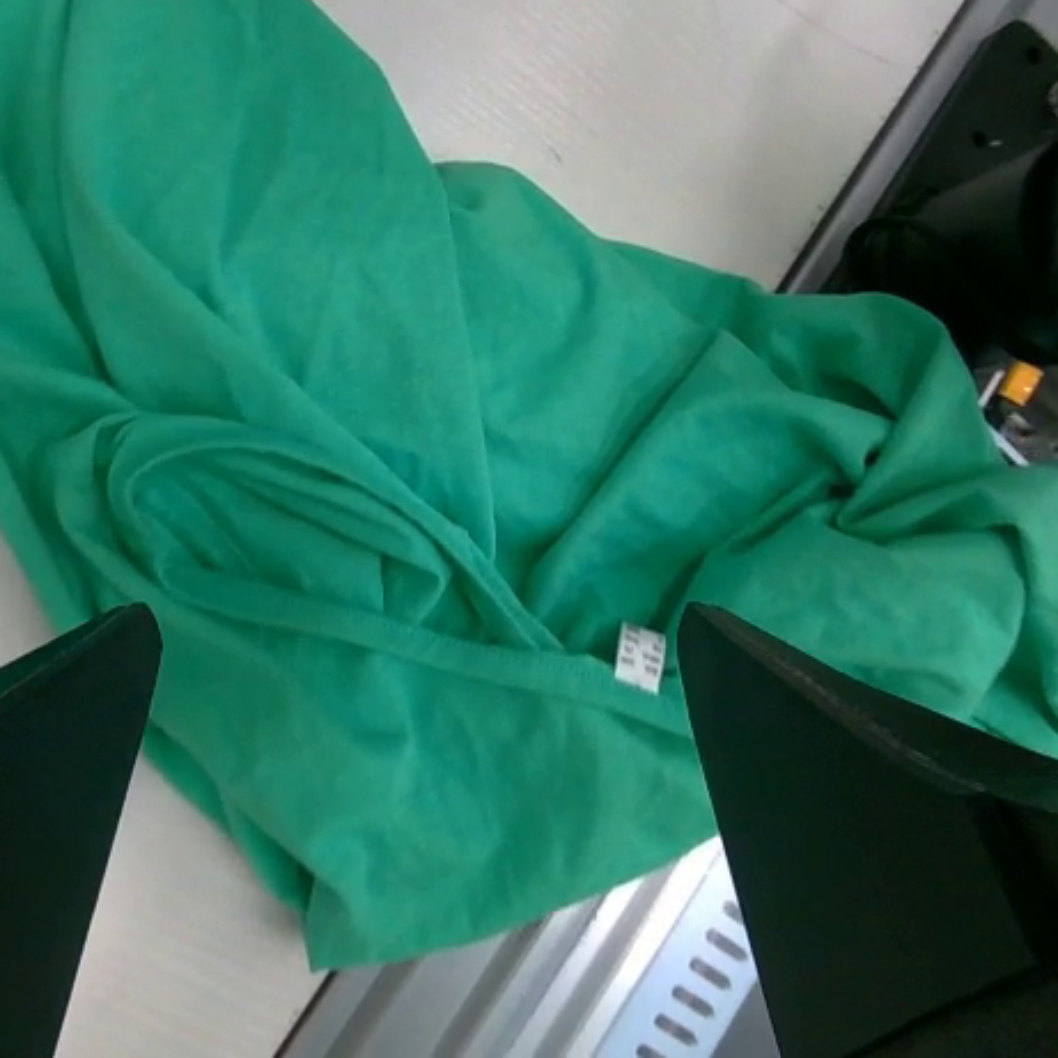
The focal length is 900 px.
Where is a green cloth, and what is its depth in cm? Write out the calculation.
Position in the image: (310, 391)
Edge pixels: (169, 775), (492, 167)
Size in pixels = sqrt((492 - 169)^2 + (775 - 167)^2) = 688 px
Actual size: about 19.9 cm
Depth = focal length * actual size / size in pixels = 900 * 19.9 / 688 = 26.0 cm
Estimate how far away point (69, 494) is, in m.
0.227
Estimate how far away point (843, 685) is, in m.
0.107
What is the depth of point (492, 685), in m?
0.259
